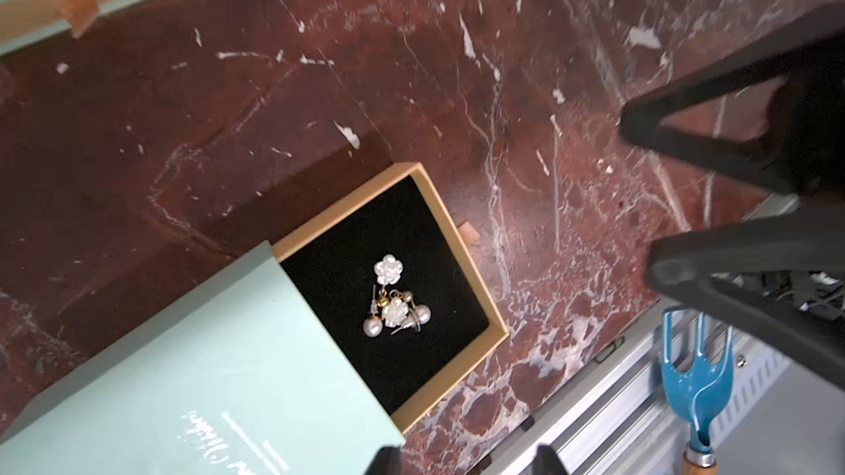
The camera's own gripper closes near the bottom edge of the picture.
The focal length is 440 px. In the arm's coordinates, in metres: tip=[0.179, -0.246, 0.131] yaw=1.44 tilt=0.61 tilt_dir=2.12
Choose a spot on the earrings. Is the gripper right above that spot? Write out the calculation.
Earrings: pixel (395, 300)
Spot straight below the gripper: (351, 330)
Gap right in the picture ≈ 0.018 m
Gap up in the picture ≈ 0.010 m
Picture right, in the arm's axes = (cos(yaw), sin(yaw)) = (cos(1.44), sin(1.44)) = (0.130, 0.991)
Picture up, in the arm's axes = (-sin(yaw), cos(yaw)) = (-0.991, 0.130)
Move = gap right × picture right + gap up × picture up = 0.018 × (0.130, 0.991) + 0.010 × (-0.991, 0.130) = (-0.008, 0.019) m
New position = tip + move = (0.179, -0.246) + (-0.008, 0.019) = (0.171, -0.227) m
Distance to move = √((-0.008)² + 0.019²) = 0.021 m
Lined up (within 0.02 m)? 0.021 ≥ 0.02, so no
